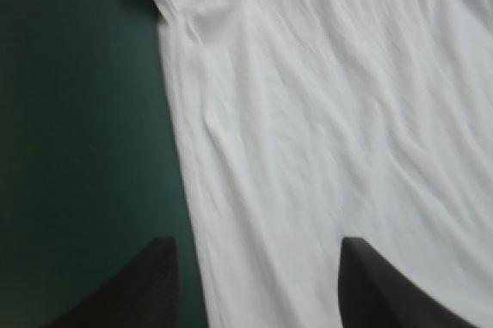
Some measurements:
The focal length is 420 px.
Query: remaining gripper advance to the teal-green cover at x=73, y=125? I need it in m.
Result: around 0.188 m
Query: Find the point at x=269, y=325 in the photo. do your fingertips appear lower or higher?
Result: higher
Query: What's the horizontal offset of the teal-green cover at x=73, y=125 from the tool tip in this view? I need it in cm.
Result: left: 12.9 cm
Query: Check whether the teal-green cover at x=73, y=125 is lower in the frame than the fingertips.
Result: no
